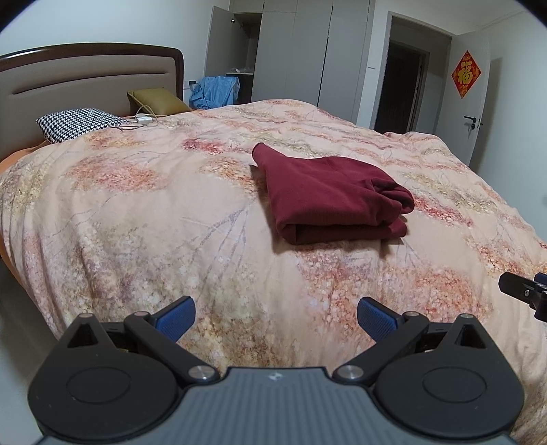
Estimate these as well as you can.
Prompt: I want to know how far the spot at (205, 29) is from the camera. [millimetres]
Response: 2040 mm.

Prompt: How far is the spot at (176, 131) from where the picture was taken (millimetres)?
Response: 755 mm.

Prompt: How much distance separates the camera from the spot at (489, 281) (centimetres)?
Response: 29 cm.

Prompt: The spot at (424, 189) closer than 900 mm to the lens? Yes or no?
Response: Yes.

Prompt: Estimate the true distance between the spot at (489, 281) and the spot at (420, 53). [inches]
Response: 180 in.

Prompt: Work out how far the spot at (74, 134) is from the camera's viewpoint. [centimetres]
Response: 72 cm.

